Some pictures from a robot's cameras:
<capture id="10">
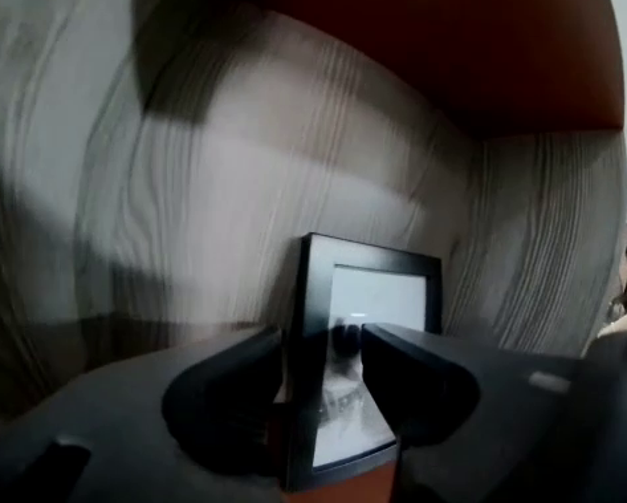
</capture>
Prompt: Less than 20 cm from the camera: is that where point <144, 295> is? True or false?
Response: True.

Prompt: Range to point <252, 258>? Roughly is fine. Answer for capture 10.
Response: ~10 cm.

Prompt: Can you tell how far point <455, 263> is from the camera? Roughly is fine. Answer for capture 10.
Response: ~15 cm.

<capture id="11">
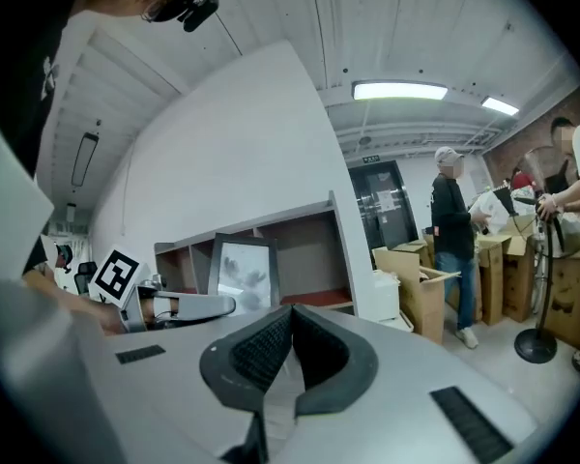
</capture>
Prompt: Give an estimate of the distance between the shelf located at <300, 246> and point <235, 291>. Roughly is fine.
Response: ~36 cm.

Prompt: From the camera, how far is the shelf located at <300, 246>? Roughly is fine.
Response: ~55 cm.

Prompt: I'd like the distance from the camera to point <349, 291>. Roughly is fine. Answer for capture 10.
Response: ~12 cm.

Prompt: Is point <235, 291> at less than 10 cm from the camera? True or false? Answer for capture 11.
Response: False.

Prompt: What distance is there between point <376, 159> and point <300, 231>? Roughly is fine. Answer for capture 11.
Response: ~273 cm.

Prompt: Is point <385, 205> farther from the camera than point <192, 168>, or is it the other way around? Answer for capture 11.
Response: Point <385, 205>.

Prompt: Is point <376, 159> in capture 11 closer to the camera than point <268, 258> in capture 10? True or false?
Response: False.

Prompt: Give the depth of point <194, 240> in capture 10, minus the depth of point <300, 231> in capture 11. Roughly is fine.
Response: -46 cm.

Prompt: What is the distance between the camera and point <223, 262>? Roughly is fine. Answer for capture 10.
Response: ~10 cm.

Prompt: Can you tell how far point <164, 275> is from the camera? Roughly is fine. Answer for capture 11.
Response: ~62 cm.

